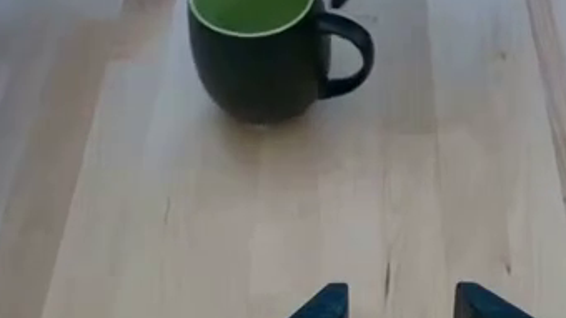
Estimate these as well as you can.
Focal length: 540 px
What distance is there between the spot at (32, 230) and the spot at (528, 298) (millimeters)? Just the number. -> 360
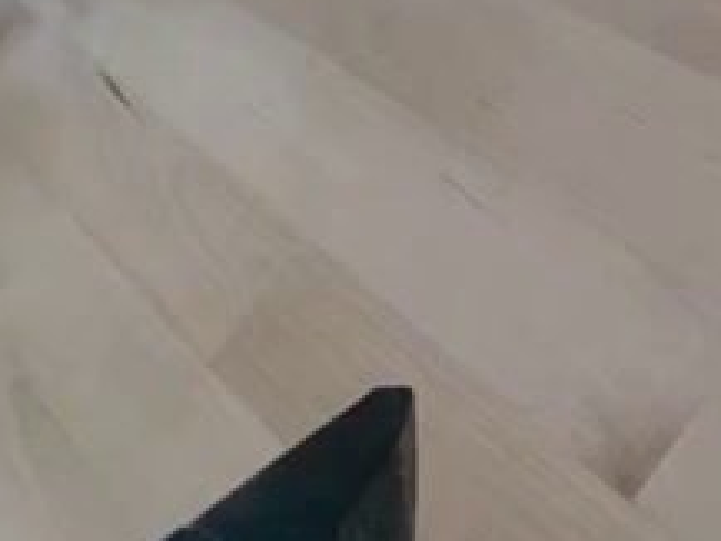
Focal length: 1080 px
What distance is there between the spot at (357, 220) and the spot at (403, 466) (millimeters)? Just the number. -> 222
